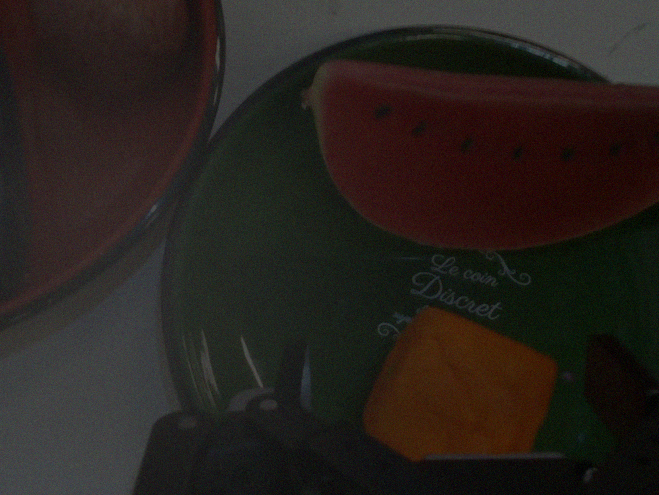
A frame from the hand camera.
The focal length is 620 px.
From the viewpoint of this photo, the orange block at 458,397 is 203 mm away.
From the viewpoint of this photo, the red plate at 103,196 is 263 mm away.
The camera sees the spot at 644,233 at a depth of 269 mm.
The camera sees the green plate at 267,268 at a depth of 257 mm.
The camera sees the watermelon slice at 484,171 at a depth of 217 mm.
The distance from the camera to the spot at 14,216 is 229 mm.
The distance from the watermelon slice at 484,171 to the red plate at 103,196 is 156 mm.
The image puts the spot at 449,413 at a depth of 200 mm.
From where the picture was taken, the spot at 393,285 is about 260 mm away.
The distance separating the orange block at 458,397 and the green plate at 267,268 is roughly 95 mm.
